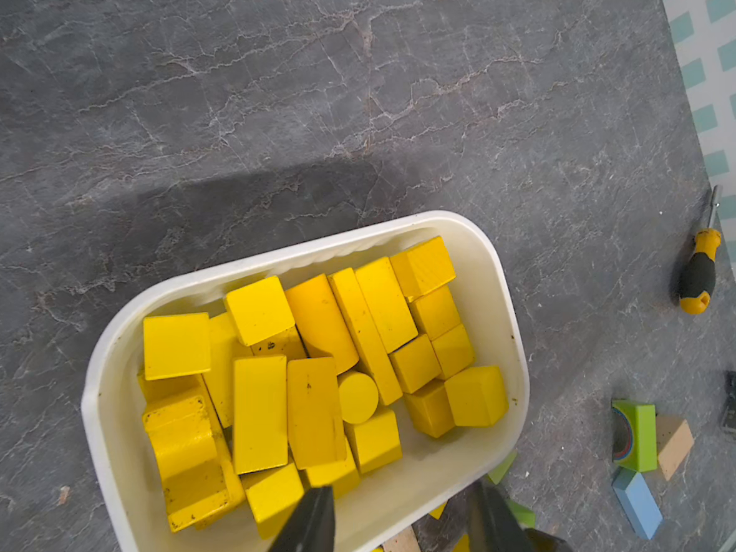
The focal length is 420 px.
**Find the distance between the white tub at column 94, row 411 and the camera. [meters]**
0.190 meters

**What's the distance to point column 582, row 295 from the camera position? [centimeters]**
40.4 centimeters

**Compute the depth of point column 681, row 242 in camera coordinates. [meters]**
0.482 meters

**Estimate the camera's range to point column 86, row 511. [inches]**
9.5 inches

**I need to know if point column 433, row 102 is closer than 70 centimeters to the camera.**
Yep

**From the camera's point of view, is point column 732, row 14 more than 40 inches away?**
Nope

